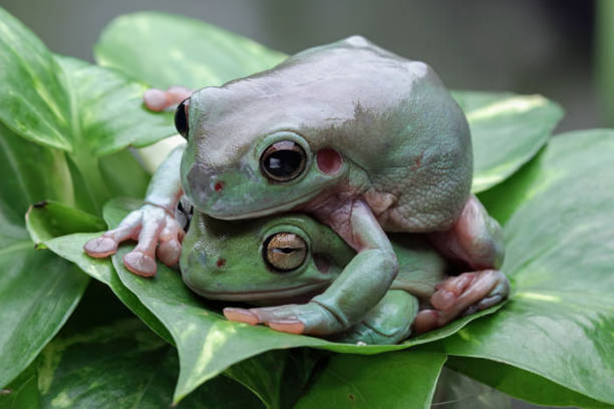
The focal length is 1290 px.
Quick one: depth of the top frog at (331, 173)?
It's roughly 26.1 centimeters from the lens.
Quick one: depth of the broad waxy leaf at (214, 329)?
It's roughly 24.2 centimeters from the lens.
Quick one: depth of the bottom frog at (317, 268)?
It's roughly 27.0 centimeters from the lens.
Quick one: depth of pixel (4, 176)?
It's roughly 30.2 centimeters from the lens.
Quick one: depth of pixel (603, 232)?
It's roughly 32.2 centimeters from the lens.
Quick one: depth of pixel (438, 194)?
It's roughly 27.5 centimeters from the lens.
